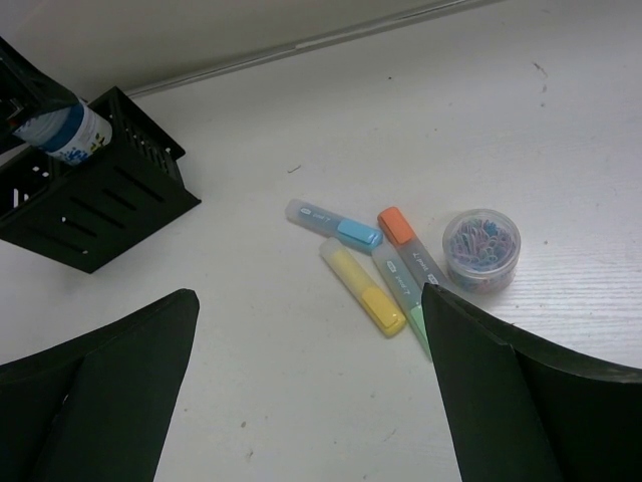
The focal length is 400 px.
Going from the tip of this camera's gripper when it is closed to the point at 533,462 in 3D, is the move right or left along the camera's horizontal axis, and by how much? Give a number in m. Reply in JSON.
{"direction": "right", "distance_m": 0.044}

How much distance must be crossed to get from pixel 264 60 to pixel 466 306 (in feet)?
1.892

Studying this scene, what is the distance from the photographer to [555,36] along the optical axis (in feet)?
1.418

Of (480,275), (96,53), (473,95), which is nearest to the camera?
(480,275)

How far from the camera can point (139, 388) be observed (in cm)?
10.2

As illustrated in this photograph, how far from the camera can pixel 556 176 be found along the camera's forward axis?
369mm

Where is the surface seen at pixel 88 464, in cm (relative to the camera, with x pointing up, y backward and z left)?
(-4.5, -8.1, 4.8)

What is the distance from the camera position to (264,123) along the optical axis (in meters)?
0.536

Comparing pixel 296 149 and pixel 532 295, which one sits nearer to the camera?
pixel 532 295

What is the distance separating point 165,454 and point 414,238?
32.6 cm

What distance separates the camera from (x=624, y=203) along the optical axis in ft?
1.113

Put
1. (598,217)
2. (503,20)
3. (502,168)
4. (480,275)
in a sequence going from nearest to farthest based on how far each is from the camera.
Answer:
(480,275), (598,217), (502,168), (503,20)

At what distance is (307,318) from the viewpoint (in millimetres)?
398

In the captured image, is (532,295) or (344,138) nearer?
(532,295)

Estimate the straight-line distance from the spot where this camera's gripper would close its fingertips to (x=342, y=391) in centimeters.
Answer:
23.9

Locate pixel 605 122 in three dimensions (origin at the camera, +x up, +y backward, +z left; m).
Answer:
(0.116, -0.374, -0.269)

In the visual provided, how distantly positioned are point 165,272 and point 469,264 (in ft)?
1.171

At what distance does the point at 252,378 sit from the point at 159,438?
289 millimetres

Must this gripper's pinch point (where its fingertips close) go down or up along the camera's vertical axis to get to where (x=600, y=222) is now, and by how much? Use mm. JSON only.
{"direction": "up", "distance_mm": 38}

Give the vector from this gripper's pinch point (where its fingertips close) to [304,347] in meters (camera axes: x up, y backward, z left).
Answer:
(-0.082, -0.238, 0.013)

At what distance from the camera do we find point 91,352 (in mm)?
85

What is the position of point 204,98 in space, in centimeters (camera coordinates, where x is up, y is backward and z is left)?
(22.3, -60.8, 18.3)

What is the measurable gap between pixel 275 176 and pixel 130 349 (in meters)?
0.407

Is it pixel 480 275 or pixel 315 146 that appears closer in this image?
pixel 480 275

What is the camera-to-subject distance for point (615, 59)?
39.7 centimetres

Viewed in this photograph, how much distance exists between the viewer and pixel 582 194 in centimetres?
35.5

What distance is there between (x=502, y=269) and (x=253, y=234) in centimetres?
27.3
